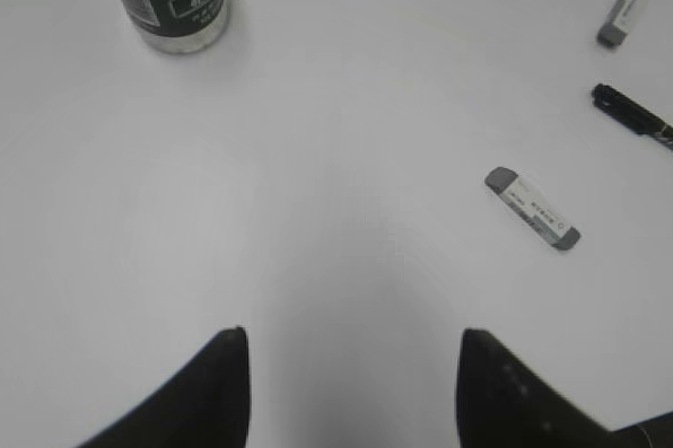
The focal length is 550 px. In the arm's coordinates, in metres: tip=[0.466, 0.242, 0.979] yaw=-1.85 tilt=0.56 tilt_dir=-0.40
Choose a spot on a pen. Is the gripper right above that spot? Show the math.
Pen: pixel (615, 104)
Spot straight below the gripper: (320, 347)
Gap right in the picture ≈ 0.187 m
Gap up in the picture ≈ 0.156 m
Picture right, in the arm's axes = (cos(yaw), sin(yaw)) = (cos(-1.85), sin(-1.85)) = (-0.276, -0.961)
Picture up, in the arm's axes = (-sin(yaw), cos(yaw)) = (0.961, -0.276)
Move = gap right · picture right + gap up · picture up = 0.187 · (-0.276, -0.961) + 0.156 · (0.961, -0.276) = (0.098, -0.223) m
Goal = tip + move = (0.466, 0.242) + (0.098, -0.223) = (0.564, 0.019) m
Length of the move = √(0.098² + (-0.223)²) = 0.244 m
Lined up (within 0.02 m)? 0.244 ≥ 0.02, so no
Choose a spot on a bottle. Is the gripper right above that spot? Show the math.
Bottle: pixel (176, 8)
Spot straight below the gripper: (320, 347)
Gap right in the picture ≈ -0.083 m
Gap up in the picture ≈ 0.179 m
Picture right, in the arm's axes = (cos(yaw), sin(yaw)) = (cos(-1.85), sin(-1.85)) = (-0.276, -0.961)
Picture up, in the arm's axes = (-sin(yaw), cos(yaw)) = (0.961, -0.276)
Move = gap right · picture right + gap up · picture up = -0.083 · (-0.276, -0.961) + 0.179 · (0.961, -0.276) = (0.195, 0.030) m
Goal = tip + move = (0.466, 0.242) + (0.195, 0.030) = (0.661, 0.272) m
Length of the move = √(0.195² + 0.030²) = 0.197 m
Lined up (within 0.02 m)? 0.197 ≥ 0.02, so no
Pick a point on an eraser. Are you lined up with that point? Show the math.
Eraser: pixel (505, 183)
Spot straight below the gripper: (320, 347)
Gap right in the picture ≈ 0.112 m
Gap up in the picture ≈ 0.100 m
Picture right, in the arm's axes = (cos(yaw), sin(yaw)) = (cos(-1.85), sin(-1.85)) = (-0.276, -0.961)
Picture up, in the arm's axes = (-sin(yaw), cos(yaw)) = (0.961, -0.276)
Move = gap right · picture right + gap up · picture up = 0.112 · (-0.276, -0.961) + 0.100 · (0.961, -0.276) = (0.065, -0.135) m
Goal = tip + move = (0.466, 0.242) + (0.065, -0.135) = (0.531, 0.107) m
Length of the move = √(0.065² + (-0.135)²) = 0.150 m
Lined up (within 0.02 m)? 0.150 ≥ 0.02, so no
